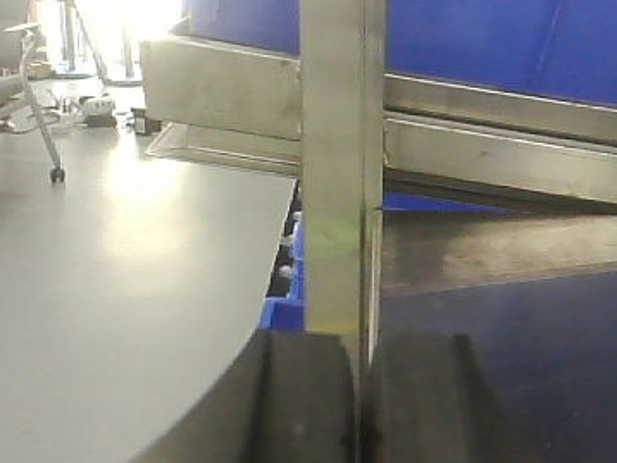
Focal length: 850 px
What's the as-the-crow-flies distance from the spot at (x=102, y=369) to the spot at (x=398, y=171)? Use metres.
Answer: 1.30
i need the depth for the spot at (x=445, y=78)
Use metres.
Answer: 0.72
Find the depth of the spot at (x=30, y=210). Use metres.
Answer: 2.71
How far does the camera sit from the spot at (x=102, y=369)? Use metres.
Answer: 1.80
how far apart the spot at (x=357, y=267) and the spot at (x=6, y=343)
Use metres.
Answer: 1.45
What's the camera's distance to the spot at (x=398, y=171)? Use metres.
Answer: 0.65
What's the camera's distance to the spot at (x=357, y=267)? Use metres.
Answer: 0.66
